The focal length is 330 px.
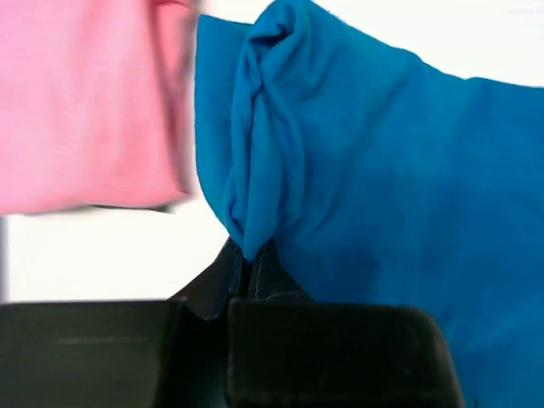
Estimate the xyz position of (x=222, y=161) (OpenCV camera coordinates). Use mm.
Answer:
(-18, -19, 141)

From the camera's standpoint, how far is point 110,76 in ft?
0.759

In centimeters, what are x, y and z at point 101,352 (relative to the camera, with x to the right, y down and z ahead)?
(-1.6, 1.4, 3.2)

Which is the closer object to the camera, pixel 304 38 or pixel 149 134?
pixel 304 38

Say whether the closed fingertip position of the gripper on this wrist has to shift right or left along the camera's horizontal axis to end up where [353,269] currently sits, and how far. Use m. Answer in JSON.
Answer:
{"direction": "right", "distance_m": 0.052}

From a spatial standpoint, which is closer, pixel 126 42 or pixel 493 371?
pixel 493 371

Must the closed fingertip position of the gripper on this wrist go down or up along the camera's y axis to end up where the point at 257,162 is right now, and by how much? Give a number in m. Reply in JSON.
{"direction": "up", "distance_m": 0.034}

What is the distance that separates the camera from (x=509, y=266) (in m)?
0.175

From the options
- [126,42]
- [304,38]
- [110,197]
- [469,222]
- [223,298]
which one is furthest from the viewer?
[110,197]

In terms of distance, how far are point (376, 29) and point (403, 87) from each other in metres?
0.052

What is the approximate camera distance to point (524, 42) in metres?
0.177

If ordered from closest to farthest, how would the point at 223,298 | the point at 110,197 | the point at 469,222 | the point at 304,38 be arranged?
the point at 223,298 → the point at 304,38 → the point at 469,222 → the point at 110,197

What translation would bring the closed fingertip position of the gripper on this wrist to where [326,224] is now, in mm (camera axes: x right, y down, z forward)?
(37, -8, 21)

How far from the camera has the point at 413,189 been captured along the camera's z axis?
178 millimetres

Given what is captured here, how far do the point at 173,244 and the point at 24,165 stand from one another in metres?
0.141

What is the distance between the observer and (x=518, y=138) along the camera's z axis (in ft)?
0.565

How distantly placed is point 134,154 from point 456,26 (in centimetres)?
22.0

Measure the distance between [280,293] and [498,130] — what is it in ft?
0.534

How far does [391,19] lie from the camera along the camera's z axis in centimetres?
20.1

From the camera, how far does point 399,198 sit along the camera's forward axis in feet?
0.586

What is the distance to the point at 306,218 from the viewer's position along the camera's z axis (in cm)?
16.4

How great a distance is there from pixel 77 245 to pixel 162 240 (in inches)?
4.14

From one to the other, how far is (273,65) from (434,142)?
9.5 cm

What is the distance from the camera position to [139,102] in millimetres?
230

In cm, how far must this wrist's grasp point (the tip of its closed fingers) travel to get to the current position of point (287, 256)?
2.1

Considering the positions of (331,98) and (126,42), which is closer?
(331,98)

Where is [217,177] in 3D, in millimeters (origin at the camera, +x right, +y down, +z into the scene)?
(-20, -12, 139)
